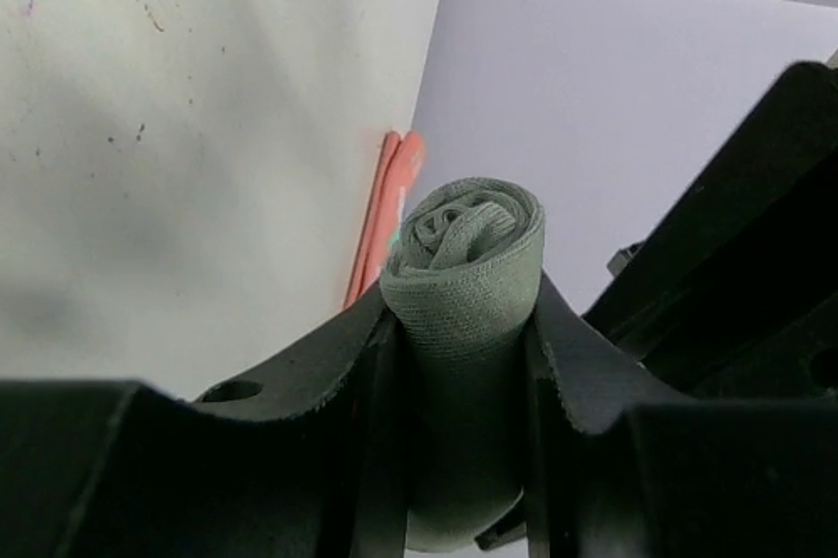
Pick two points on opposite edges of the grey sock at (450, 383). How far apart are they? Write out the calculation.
True size ≈ 6.8 cm
Edges: (436, 551), (469, 179)
Apparent size = √((469 - 436)² + (551 - 179)²) = 373 px
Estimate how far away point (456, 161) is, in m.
0.768
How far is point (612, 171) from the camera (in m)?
0.767
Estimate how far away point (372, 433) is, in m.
0.087
